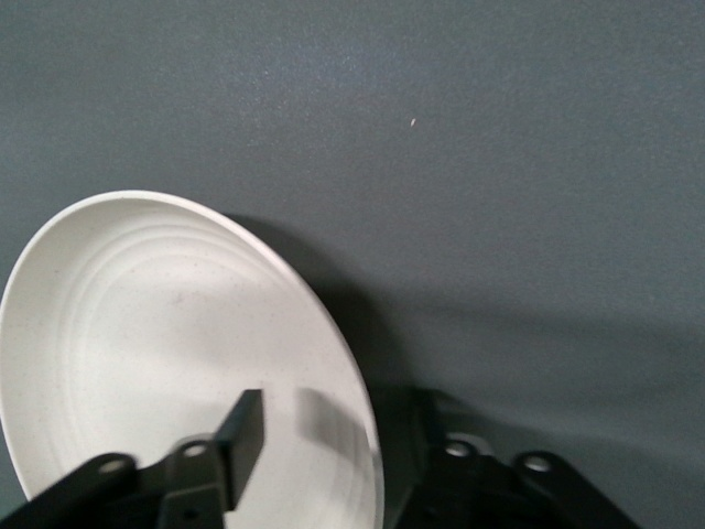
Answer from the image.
Let me know the depth of the spot at (630, 466). Answer: 13.8cm
hey which is further back, the spot at (642, 335) or the spot at (56, 196) Answer: the spot at (56, 196)
Report the depth value at the spot at (313, 283). Answer: 16.8cm
Looking at this photo, is the spot at (202, 235) farther from the camera than the spot at (229, 484)? Answer: yes
Tell me how far into the scene the spot at (380, 435) sits, measured from the camera. Answer: 16.7cm
